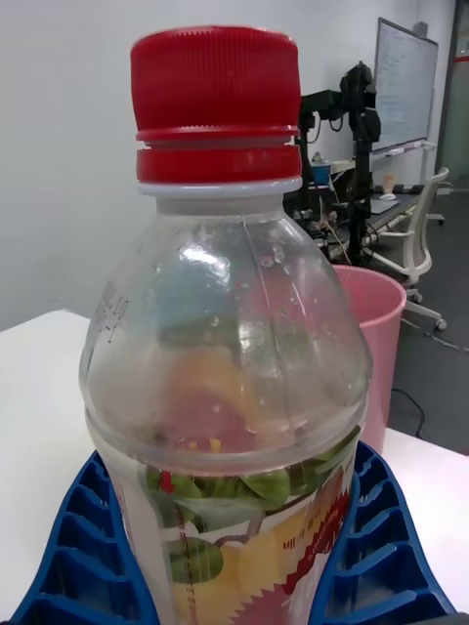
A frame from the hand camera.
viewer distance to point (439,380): 1.90 m.
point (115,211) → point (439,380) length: 1.74 m.
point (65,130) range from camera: 1.44 m.
